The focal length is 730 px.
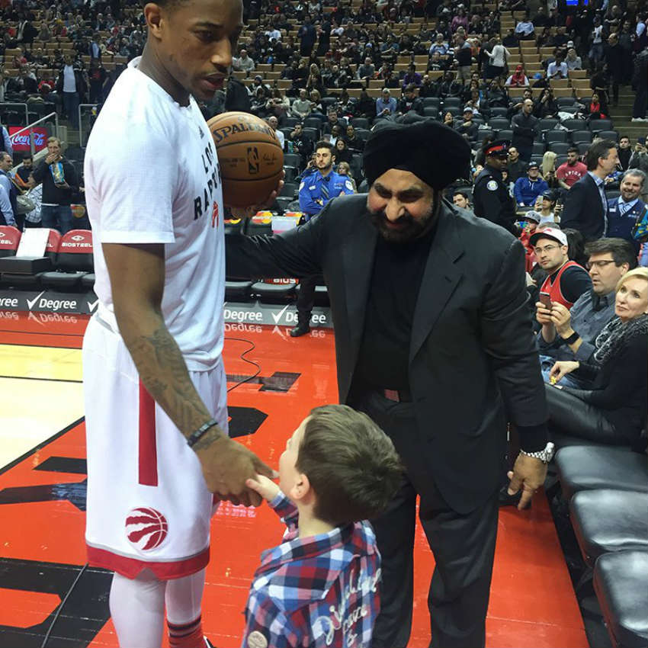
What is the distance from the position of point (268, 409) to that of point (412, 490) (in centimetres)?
298

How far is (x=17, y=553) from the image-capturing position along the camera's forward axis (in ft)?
10.7

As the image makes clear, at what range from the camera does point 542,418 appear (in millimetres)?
2096

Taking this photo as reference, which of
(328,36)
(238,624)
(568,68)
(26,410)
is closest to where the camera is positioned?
(238,624)

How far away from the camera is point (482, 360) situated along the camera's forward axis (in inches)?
80.6

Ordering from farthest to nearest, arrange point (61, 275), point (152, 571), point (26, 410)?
1. point (61, 275)
2. point (26, 410)
3. point (152, 571)

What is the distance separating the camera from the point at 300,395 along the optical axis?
5371 millimetres

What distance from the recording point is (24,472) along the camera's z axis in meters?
4.05

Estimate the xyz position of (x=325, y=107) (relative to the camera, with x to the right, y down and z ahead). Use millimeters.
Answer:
(40, -4566, 15492)

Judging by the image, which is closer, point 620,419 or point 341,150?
point 620,419

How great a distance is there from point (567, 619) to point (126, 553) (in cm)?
189

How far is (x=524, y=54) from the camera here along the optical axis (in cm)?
1644

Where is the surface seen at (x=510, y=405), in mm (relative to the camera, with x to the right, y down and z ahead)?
(531, 234, 2090)

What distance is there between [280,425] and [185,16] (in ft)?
11.5

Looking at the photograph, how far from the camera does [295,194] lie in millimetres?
11539

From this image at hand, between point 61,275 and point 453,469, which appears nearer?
point 453,469

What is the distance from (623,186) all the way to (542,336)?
2863mm

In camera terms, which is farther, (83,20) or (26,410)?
(83,20)

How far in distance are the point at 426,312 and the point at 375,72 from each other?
15956 millimetres

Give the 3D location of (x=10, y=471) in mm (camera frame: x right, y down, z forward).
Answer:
(-1733, 815, 4051)

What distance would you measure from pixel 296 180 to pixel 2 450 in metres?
8.56

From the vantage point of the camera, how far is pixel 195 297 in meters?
1.74

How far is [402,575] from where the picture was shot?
2.26m
